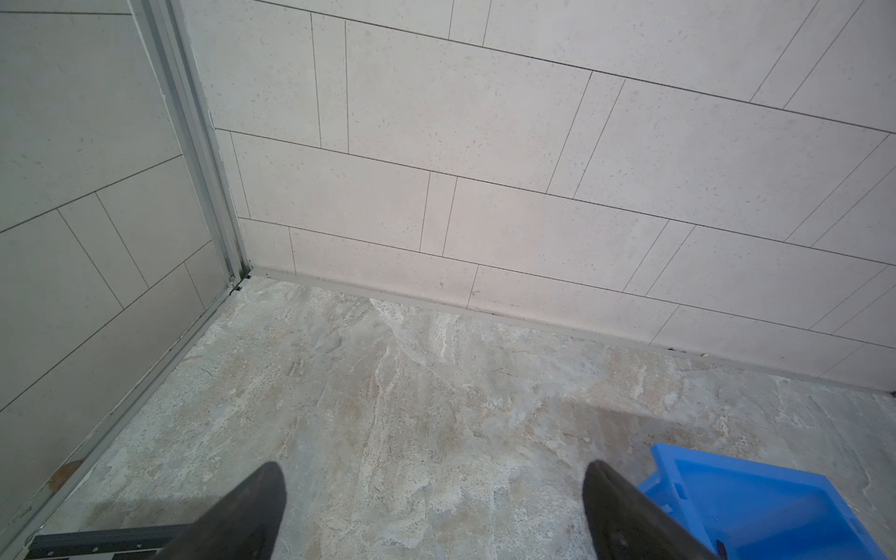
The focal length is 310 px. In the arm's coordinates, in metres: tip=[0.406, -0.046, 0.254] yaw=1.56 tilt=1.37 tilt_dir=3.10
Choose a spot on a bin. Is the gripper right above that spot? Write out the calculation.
Bin: pixel (757, 500)
Spot straight below the gripper: below the picture
Offset right in the picture: about 0.307 m
Offset up in the picture: about 0.060 m
Picture right, in the arm's axes = (cos(yaw), sin(yaw)) = (cos(1.56), sin(1.56)) = (0.011, 1.000)
Picture up, in the arm's axes = (-sin(yaw), cos(yaw)) = (-1.000, 0.011)
Move = offset right * picture right + offset up * picture up = 0.307 * (0.011, 1.000) + 0.060 * (-1.000, 0.011) = (-0.057, 0.308) m
New position = tip + move = (0.406, -0.046) + (-0.057, 0.308) = (0.349, 0.262) m
Distance to move = sqrt((-0.057)^2 + 0.308^2) = 0.313 m
Lined up (within 0.02 m)? 0.313 >= 0.02, so no
